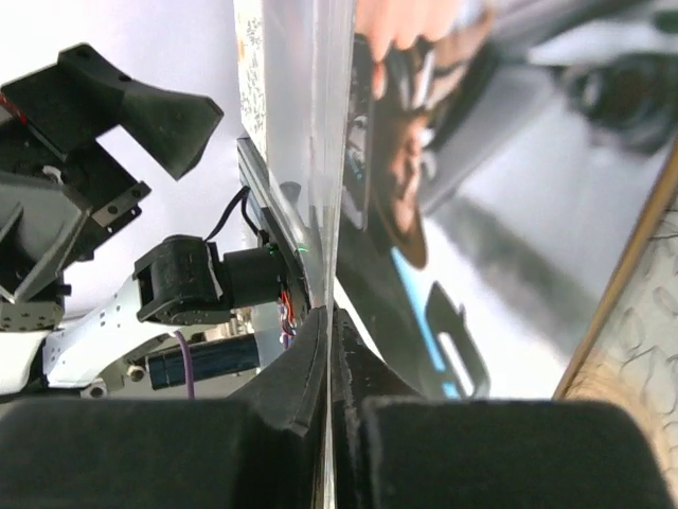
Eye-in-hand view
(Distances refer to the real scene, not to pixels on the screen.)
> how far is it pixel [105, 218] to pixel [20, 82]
Around 9.1 centimeters.
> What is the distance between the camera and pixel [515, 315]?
Estimated at 15.6 centimeters.
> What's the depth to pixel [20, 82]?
Pixel [20, 82] sits about 26.1 centimeters away.
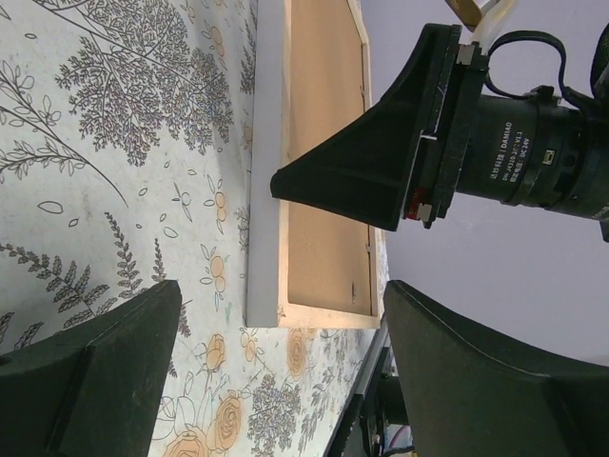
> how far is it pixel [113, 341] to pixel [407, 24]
Around 81.3 centimeters.
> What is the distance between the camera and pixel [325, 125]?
Estimated at 38.8 centimeters.
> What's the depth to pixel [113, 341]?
Pixel [113, 341] sits about 8.9 centimeters away.
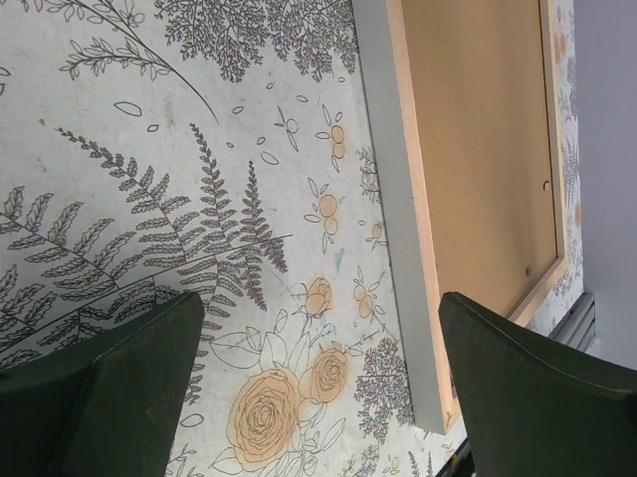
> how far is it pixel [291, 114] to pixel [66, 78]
Around 9.0 centimeters.
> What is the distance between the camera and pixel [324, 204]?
Estimated at 20.6 centimeters.
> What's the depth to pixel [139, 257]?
Pixel [139, 257] sits about 14.0 centimeters away.
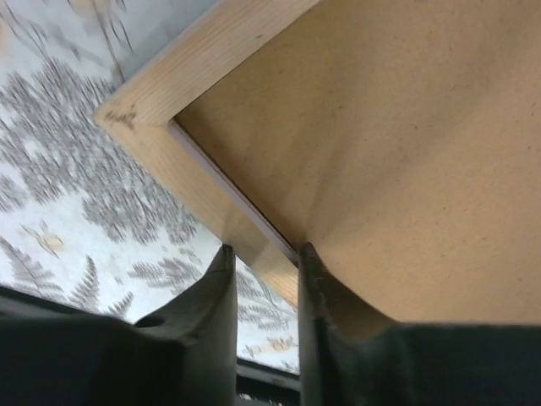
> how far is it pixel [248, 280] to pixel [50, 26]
Around 12.6 centimeters.
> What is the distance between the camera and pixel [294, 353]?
Estimated at 21.2 centimeters.
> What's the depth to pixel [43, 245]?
Pixel [43, 245] sits about 15.9 centimeters away.
